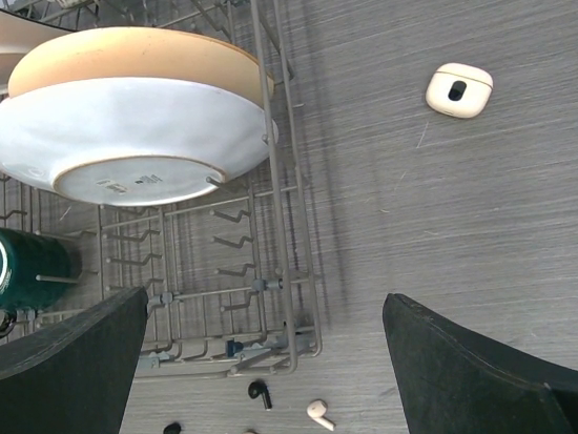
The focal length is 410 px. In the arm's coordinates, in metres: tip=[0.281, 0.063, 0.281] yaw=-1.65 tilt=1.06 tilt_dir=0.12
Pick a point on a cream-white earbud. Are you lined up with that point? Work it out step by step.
Cream-white earbud: at (316, 409)
Spot straight below the gripper: (358, 309)
Error right in the picture ≈ -0.041 m
Error up in the picture ≈ -0.095 m
Picture right, in the arm's axes = (cos(yaw), sin(yaw)) = (cos(-1.65), sin(-1.65)) = (-0.079, -0.997)
Picture up, in the arm's axes = (-sin(yaw), cos(yaw)) = (0.997, -0.079)
Move = error right × picture right + error up × picture up = -0.041 × (-0.079, -0.997) + (-0.095) × (0.997, -0.079) = (-0.091, 0.048) m
New position = tip + move = (0.281, 0.063) + (-0.091, 0.048) = (0.190, 0.111) m
Length of the move = √((-0.091)² + 0.048²) = 0.103 m
Lined up (within 0.02 m)? 0.103 ≥ 0.02, so no
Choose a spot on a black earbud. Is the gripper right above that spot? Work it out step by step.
Black earbud: at (259, 389)
Spot straight below the gripper: (358, 309)
Error right in the picture ≈ -0.100 m
Error up in the picture ≈ -0.079 m
Picture right, in the arm's axes = (cos(yaw), sin(yaw)) = (cos(-1.65), sin(-1.65)) = (-0.079, -0.997)
Picture up, in the arm's axes = (-sin(yaw), cos(yaw)) = (0.997, -0.079)
Move = error right × picture right + error up × picture up = -0.100 × (-0.079, -0.997) + (-0.079) × (0.997, -0.079) = (-0.071, 0.106) m
New position = tip + move = (0.281, 0.063) + (-0.071, 0.106) = (0.210, 0.169) m
Length of the move = √((-0.071)² + 0.106²) = 0.128 m
Lined up (within 0.02 m)? 0.128 ≥ 0.02, so no
